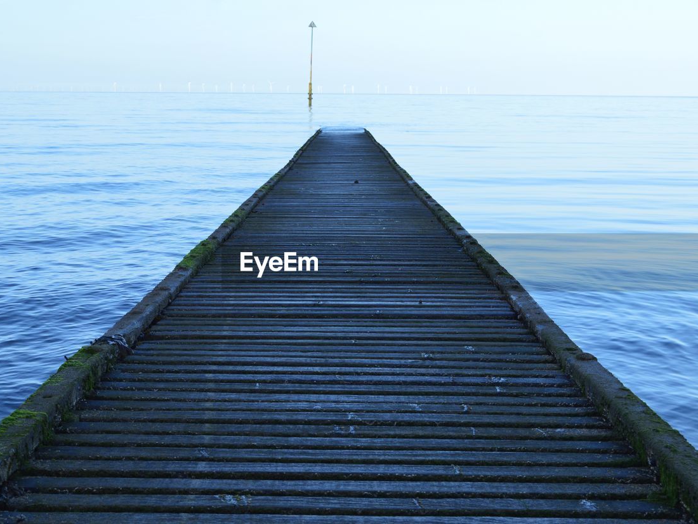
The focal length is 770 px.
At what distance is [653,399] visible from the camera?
8.98 m

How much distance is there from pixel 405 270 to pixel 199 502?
212 inches

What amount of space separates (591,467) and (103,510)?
2.55 m

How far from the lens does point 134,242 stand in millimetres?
19101

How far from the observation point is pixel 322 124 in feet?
228

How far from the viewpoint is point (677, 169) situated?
38279mm

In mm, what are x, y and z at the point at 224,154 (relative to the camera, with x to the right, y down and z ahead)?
(-7421, -6382, 45665)

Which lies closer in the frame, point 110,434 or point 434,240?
point 110,434

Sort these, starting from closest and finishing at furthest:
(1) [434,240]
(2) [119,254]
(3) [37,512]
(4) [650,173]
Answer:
1. (3) [37,512]
2. (1) [434,240]
3. (2) [119,254]
4. (4) [650,173]

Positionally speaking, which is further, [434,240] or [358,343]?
[434,240]

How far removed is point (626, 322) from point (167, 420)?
9087 millimetres

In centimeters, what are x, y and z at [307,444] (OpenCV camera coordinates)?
(-24, 106, 444)

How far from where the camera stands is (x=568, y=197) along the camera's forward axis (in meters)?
28.5

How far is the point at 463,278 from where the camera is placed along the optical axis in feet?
27.8

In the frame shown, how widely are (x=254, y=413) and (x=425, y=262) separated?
4.82m

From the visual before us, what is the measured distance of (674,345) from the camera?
10878 mm

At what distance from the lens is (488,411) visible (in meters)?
4.90

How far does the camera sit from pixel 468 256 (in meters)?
9.63

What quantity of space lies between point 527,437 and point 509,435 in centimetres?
11

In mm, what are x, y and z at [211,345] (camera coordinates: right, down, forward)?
(-1105, 669, 6172)

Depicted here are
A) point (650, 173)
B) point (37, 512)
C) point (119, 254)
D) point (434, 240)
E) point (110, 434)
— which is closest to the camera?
point (37, 512)

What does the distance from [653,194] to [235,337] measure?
1034 inches

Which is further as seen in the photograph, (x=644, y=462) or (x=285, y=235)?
(x=285, y=235)
